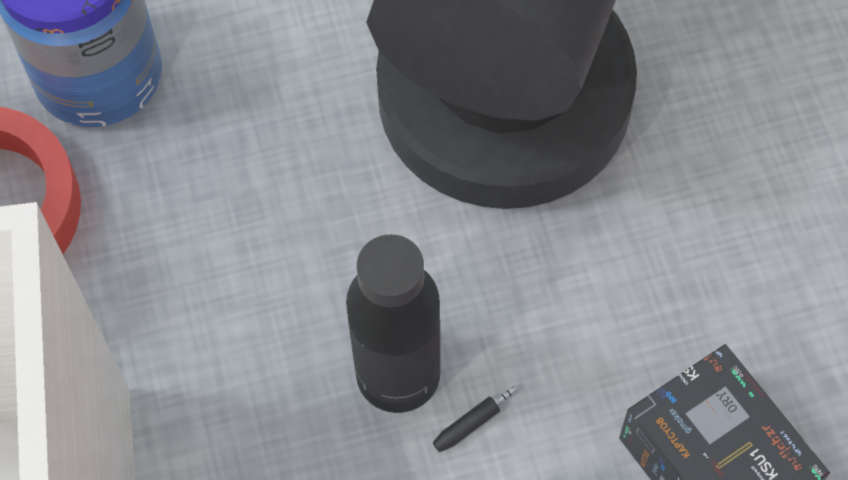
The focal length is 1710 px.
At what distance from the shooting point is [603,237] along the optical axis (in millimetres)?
913

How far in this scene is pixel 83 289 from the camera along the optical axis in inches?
35.59

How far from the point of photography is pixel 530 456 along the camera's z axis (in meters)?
0.86

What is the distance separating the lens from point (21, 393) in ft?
2.12

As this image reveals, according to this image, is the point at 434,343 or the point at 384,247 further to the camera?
the point at 434,343

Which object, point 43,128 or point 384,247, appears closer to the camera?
point 384,247

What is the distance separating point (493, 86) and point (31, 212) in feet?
0.80

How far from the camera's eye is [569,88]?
79.6 cm

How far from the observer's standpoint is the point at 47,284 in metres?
0.68

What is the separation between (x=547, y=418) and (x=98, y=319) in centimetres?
24.0

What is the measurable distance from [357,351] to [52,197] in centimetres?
19.8

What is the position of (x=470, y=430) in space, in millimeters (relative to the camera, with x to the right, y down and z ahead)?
(23, 96, 861)

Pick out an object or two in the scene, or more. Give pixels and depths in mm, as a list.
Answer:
- bottle (394, 325): 776 mm

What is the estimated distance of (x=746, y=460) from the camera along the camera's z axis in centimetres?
81.2

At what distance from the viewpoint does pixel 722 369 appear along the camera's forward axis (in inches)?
32.73

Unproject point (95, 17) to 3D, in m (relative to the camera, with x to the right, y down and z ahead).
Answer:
(-0.164, -0.111, 0.853)

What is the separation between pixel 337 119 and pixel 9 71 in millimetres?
188

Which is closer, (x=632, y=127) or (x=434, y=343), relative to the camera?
(x=434, y=343)
